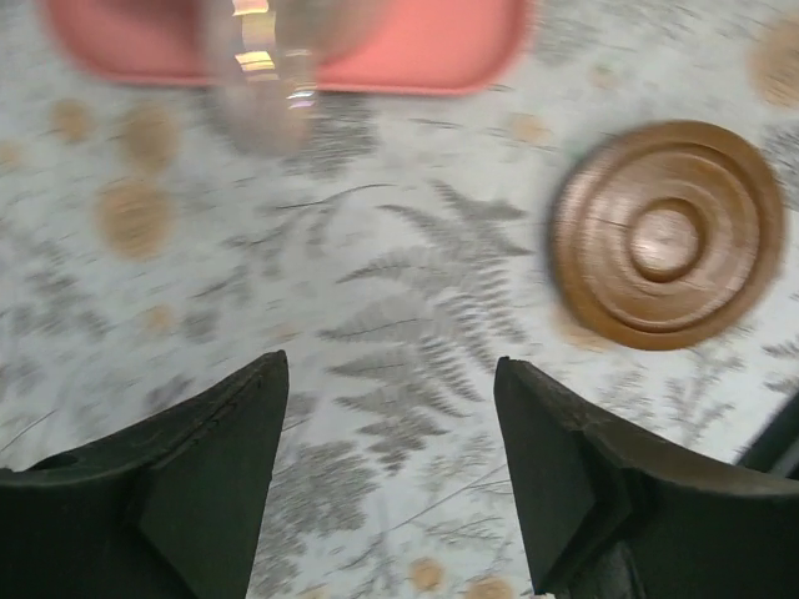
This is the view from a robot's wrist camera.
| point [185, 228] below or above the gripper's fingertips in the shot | above |
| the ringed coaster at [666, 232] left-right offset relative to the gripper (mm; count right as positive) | 133 |
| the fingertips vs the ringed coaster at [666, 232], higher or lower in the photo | lower |
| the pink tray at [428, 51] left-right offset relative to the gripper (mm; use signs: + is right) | 16 |
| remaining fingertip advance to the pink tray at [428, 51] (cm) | 17 |
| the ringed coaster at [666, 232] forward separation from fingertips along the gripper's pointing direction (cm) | 11 |
